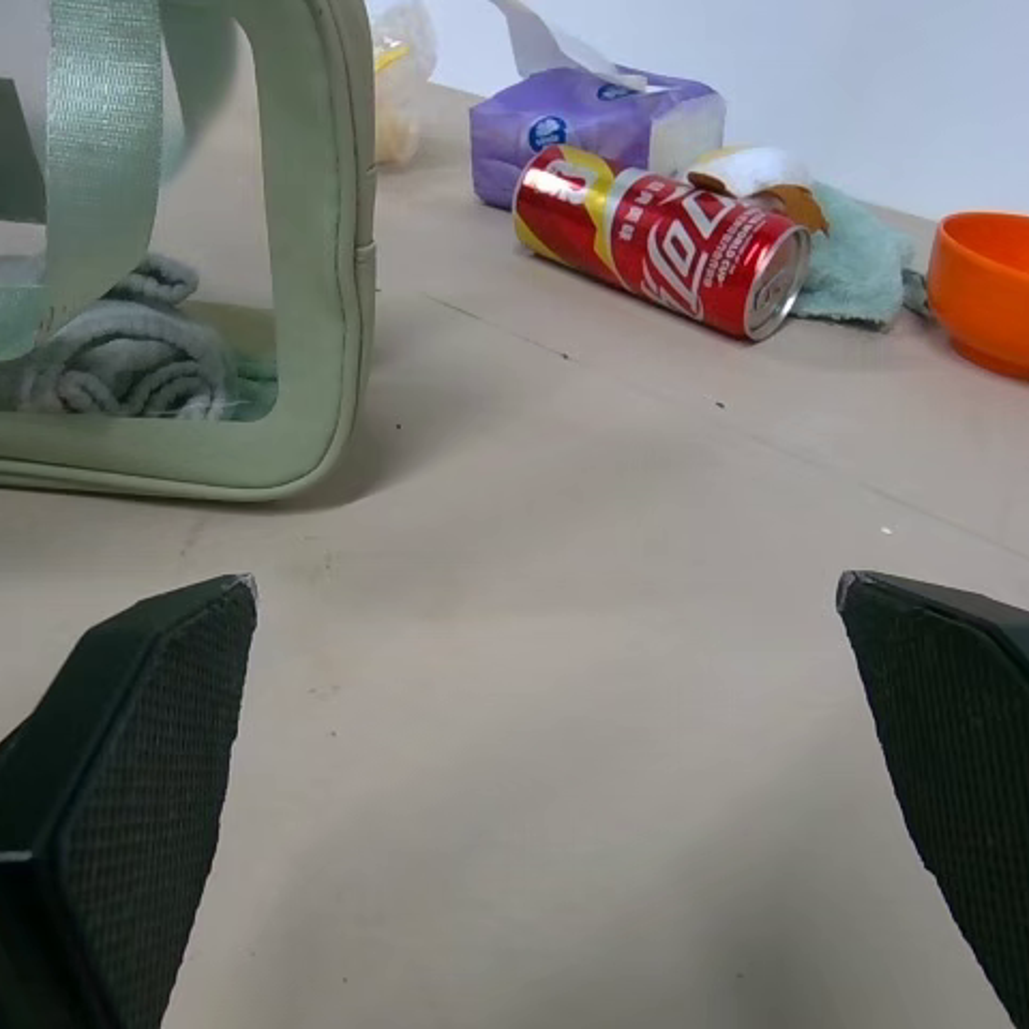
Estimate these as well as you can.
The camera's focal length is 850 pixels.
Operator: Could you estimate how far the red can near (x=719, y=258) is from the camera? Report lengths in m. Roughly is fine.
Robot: 0.36 m or so.
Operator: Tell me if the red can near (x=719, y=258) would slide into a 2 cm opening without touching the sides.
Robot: No.
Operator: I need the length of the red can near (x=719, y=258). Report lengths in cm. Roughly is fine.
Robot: Roughly 14 cm at its longest.
